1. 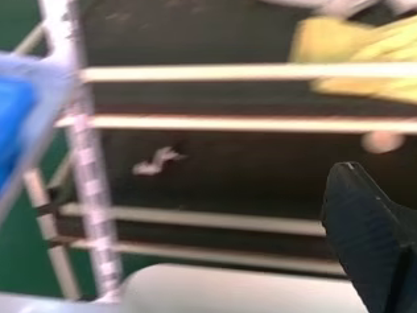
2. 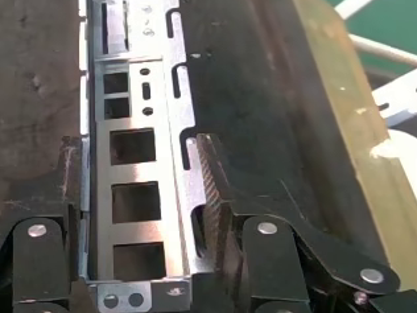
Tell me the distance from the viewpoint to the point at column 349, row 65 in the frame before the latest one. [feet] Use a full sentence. Relative to the camera, the point at column 349, row 65 in the frame before the latest one sits at a depth of 3.6ft.
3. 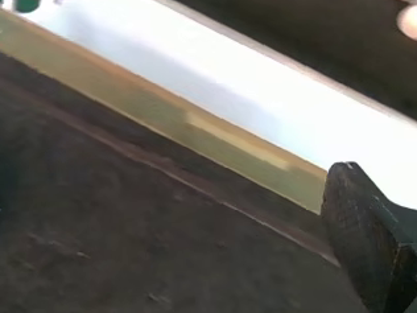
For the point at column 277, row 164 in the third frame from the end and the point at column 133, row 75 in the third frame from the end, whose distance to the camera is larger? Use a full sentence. Depth comparison of the point at column 277, row 164 in the third frame from the end and the point at column 133, row 75 in the third frame from the end: the farther is the point at column 277, row 164 in the third frame from the end.
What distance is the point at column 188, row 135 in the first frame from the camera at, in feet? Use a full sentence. From the look of it, the point at column 188, row 135 in the first frame is 5.7ft from the camera.
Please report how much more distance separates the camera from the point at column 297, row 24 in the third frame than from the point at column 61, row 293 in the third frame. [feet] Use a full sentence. Measured from the camera, the point at column 297, row 24 in the third frame sits behind the point at column 61, row 293 in the third frame by 3.1ft.
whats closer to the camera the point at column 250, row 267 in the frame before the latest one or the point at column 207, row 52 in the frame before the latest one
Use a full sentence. For the point at column 250, row 267 in the frame before the latest one versus the point at column 207, row 52 in the frame before the latest one, closer to the camera is the point at column 250, row 267 in the frame before the latest one.
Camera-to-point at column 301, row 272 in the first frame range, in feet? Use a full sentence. The picture puts the point at column 301, row 272 in the first frame at a depth of 4.4ft.
